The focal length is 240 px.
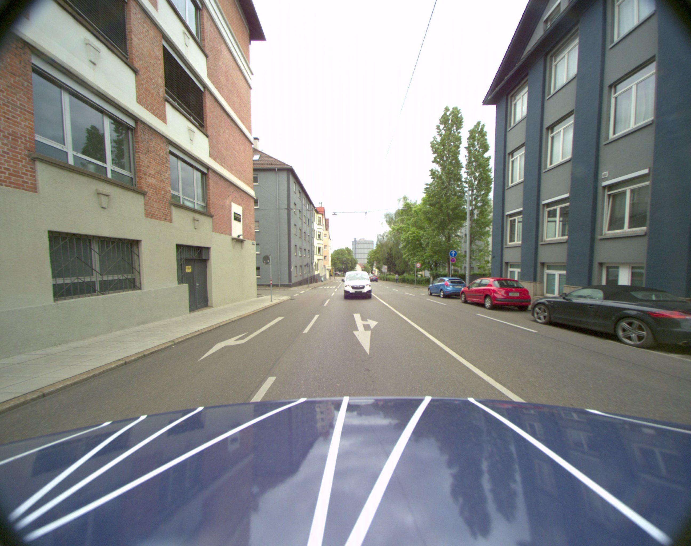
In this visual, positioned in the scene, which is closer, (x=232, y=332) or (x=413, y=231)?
(x=232, y=332)

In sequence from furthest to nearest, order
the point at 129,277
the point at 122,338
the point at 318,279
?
the point at 318,279 > the point at 129,277 > the point at 122,338

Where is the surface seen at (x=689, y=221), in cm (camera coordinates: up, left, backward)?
(163, -1030, -729)

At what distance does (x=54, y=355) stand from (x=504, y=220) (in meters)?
20.7

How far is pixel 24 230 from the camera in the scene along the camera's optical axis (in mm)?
4895

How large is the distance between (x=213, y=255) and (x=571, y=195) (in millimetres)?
17145

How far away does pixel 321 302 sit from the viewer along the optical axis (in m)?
14.9

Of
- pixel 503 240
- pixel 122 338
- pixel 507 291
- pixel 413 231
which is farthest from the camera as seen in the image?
pixel 413 231

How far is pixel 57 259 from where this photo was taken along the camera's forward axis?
5552 mm

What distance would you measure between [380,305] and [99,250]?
10.9 meters

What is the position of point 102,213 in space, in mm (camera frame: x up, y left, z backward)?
(1660, 6481, -6433)

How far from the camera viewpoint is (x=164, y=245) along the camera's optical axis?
8650 millimetres

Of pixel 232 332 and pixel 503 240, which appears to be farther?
pixel 503 240

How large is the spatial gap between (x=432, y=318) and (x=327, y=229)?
66.4 metres

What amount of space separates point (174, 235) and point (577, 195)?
1698 centimetres

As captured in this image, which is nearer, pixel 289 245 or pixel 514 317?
pixel 514 317

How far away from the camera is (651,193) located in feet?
27.2

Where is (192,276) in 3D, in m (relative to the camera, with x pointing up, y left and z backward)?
(-0.02, 6.70, -10.49)

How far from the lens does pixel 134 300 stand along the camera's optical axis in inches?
291

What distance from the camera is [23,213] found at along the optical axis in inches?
192

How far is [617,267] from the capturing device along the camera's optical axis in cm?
962

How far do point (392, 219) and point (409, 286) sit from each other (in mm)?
21113

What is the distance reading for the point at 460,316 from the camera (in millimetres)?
9602
